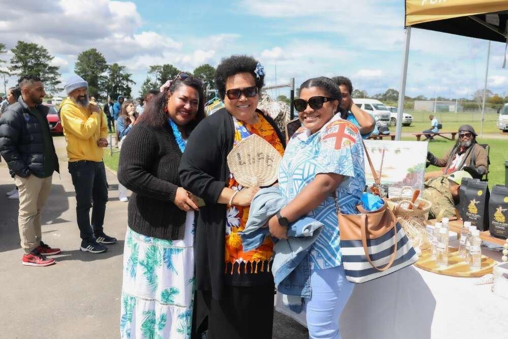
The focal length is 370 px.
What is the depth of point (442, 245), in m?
2.131
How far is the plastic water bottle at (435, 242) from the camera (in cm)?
222.1
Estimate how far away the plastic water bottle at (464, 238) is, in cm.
226.8
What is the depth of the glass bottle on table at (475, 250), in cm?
209.6
